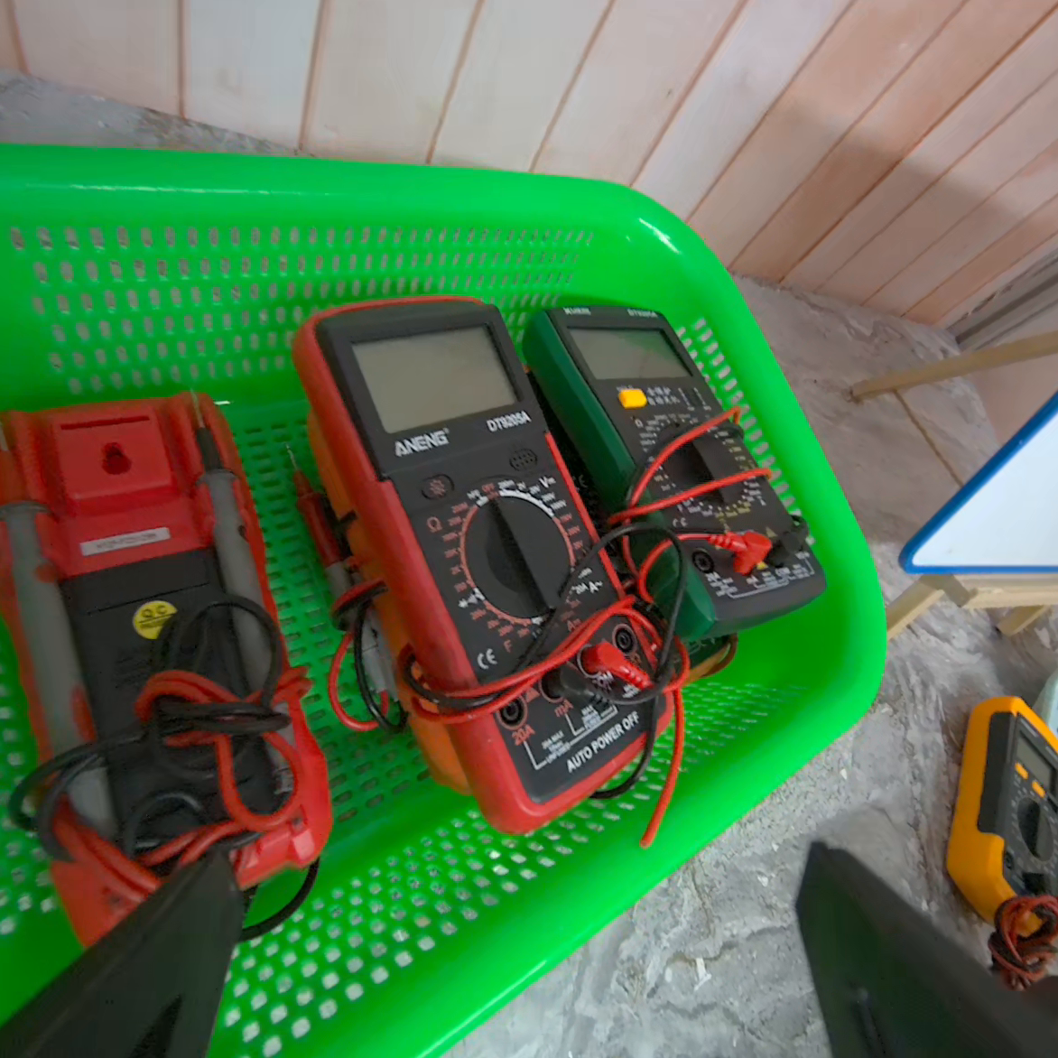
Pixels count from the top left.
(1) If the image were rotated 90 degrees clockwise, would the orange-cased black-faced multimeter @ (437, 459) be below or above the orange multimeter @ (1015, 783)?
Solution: above
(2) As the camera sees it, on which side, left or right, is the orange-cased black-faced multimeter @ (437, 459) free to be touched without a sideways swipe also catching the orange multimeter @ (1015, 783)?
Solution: left
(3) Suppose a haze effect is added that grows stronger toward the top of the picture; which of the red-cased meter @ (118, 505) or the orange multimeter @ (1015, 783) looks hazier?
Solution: the red-cased meter
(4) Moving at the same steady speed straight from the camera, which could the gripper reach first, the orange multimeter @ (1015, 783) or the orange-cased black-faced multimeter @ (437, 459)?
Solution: the orange-cased black-faced multimeter
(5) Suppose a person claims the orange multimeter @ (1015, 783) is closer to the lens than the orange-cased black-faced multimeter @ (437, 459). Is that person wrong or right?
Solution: wrong
